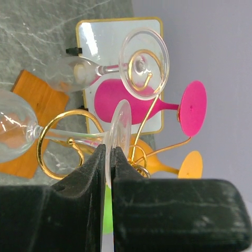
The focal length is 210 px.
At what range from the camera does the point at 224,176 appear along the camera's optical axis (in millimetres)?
638

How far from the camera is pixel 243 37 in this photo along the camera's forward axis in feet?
1.52

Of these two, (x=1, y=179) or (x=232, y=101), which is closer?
(x=1, y=179)

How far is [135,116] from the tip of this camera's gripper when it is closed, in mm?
182

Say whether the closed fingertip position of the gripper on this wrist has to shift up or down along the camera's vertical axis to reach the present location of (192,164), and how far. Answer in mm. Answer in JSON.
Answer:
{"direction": "down", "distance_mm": 40}

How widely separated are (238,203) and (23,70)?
1.522ft

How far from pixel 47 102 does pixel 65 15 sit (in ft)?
0.70

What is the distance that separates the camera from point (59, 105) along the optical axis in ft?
1.58

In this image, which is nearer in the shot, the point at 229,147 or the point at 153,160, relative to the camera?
the point at 153,160

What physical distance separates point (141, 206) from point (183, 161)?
0.869 feet

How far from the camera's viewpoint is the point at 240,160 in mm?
586

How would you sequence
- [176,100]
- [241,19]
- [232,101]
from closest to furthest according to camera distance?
1. [241,19]
2. [232,101]
3. [176,100]

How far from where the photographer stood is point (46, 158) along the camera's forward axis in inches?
19.73

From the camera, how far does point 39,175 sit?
0.49 metres

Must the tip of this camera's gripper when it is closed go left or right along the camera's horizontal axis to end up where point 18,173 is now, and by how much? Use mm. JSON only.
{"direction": "left", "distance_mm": 224}

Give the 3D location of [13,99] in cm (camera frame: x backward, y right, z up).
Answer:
(-18.1, -10.1, 2.4)

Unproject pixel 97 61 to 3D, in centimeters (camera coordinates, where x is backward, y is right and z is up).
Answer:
(-50.5, -7.1, 15.9)

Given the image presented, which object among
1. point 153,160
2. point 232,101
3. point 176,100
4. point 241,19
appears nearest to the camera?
point 153,160

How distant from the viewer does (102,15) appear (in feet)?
1.80

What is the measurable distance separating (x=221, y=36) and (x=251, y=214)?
1.814ft

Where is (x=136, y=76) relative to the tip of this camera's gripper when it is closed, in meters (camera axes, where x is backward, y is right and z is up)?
(-0.059, 0.019, 0.066)

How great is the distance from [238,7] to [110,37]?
0.941 ft

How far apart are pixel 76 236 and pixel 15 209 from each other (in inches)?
0.50

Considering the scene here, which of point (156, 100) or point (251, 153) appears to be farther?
point (251, 153)

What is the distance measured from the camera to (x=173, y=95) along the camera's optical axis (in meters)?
0.66

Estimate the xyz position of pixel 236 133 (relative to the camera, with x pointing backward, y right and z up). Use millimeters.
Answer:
(-566, 299, -20)

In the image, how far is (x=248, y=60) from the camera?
47.6 cm
